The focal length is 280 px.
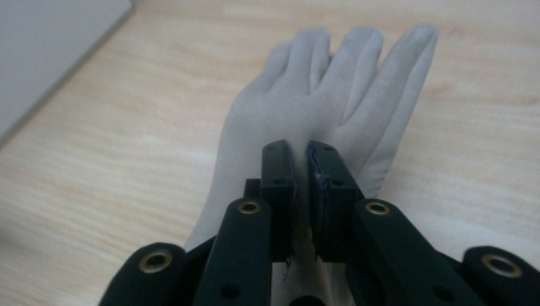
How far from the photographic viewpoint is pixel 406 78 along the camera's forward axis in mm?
124

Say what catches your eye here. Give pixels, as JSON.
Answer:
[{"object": "glove", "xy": [331, 101]}]

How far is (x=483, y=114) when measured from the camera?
172 millimetres

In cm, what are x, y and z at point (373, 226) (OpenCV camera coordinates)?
(2.4, 1.7, 6.3)

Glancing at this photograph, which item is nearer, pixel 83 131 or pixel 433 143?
pixel 433 143

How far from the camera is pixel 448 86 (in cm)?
18.7

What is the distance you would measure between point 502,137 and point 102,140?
0.855 ft

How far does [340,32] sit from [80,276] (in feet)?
0.809

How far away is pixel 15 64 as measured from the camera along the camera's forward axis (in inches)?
7.98

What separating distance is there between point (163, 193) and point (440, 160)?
0.166 metres

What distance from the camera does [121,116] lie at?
8.22 inches

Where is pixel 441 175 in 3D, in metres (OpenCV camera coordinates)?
(0.097, 0.013, 0.155)

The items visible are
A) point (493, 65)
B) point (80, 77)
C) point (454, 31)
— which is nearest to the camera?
point (493, 65)

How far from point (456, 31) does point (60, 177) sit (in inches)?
12.17

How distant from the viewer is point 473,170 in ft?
0.506

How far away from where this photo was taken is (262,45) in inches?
9.17

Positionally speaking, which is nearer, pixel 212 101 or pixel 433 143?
pixel 433 143

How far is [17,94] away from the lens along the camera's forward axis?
0.208m
